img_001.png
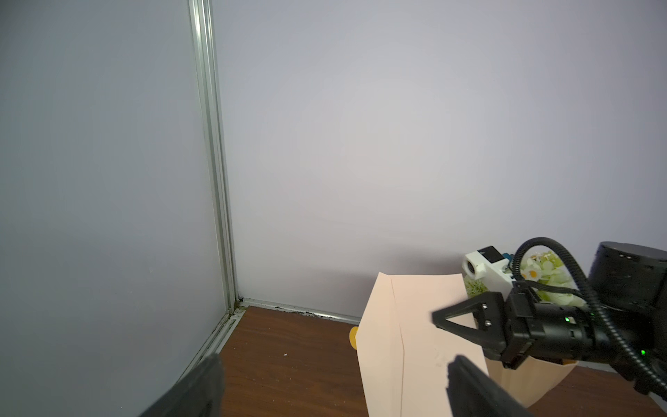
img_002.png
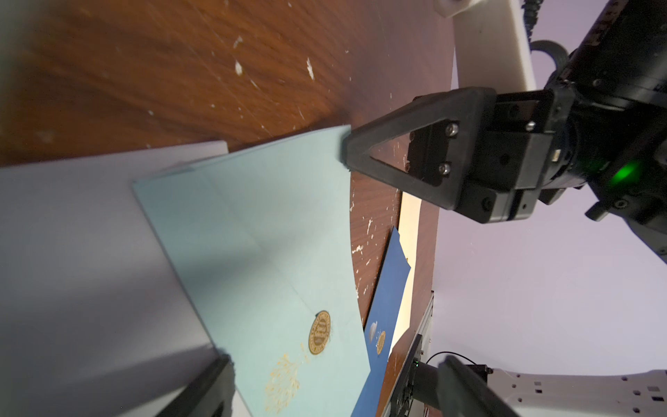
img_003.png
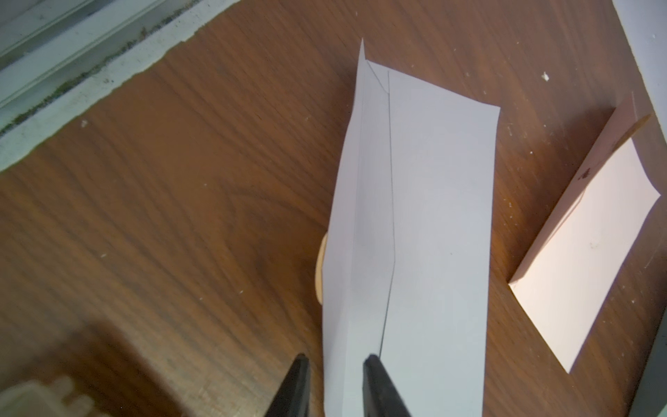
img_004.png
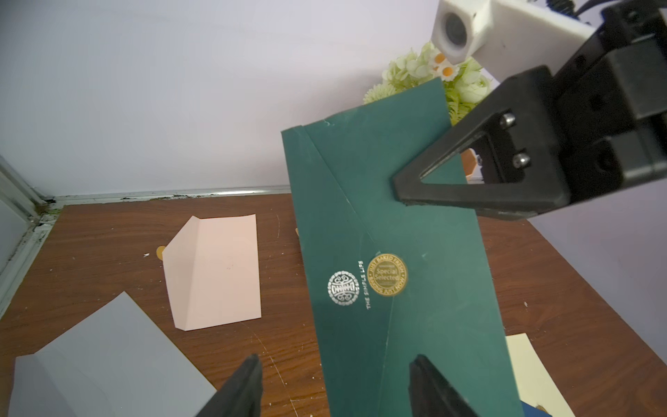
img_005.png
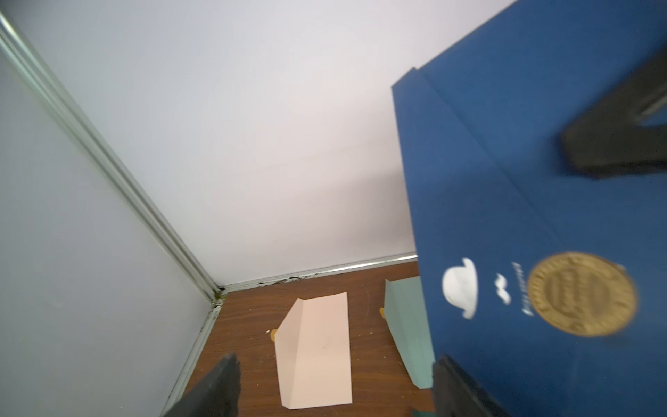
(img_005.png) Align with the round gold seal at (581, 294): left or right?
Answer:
right
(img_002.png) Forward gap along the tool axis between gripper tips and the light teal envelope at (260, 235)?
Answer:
~3 centimetres
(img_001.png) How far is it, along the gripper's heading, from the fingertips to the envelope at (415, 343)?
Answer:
~14 centimetres
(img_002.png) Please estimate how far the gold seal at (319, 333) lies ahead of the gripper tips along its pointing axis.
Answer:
~5 centimetres
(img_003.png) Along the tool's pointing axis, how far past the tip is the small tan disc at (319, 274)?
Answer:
~4 centimetres
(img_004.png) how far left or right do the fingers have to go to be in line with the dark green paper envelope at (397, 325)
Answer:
4 centimetres right
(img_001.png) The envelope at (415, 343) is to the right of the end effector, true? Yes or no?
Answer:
yes
